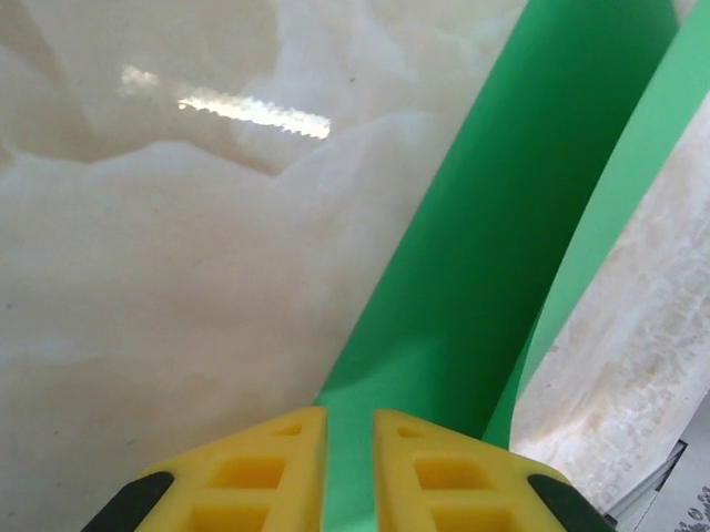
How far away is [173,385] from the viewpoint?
7.6 centimetres

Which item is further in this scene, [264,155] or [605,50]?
[605,50]

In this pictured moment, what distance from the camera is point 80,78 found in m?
0.051

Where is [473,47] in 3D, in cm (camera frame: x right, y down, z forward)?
(2.4, -4.3, 8.3)

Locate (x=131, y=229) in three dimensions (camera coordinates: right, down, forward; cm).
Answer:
(-3.0, -0.6, 6.1)

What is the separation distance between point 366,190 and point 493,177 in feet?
0.123

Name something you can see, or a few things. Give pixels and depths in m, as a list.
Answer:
- paper [500,256]: 0.118 m
- marbled tabletop [166,277]: 0.067 m

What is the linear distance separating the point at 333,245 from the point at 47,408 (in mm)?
53

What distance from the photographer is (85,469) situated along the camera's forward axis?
73 millimetres

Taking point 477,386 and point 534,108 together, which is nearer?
point 534,108

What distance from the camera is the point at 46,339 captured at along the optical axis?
0.061 meters

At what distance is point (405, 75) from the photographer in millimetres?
77

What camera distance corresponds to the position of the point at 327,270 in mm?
85

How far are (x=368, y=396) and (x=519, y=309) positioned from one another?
0.058 m

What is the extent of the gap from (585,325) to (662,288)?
7.7 centimetres

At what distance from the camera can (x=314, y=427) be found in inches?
3.17

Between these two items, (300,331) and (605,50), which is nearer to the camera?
(300,331)

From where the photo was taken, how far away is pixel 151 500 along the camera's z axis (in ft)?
0.191
